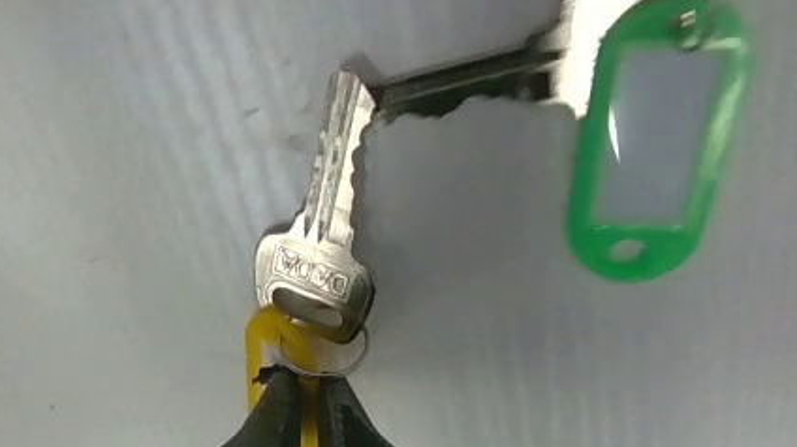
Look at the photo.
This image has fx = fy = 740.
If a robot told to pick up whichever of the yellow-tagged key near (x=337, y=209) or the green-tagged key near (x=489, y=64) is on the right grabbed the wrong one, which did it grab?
the yellow-tagged key

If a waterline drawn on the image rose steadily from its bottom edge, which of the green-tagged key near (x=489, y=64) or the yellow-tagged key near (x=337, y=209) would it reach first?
the yellow-tagged key

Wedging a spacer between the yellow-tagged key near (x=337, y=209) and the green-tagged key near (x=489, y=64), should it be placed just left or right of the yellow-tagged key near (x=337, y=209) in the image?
right

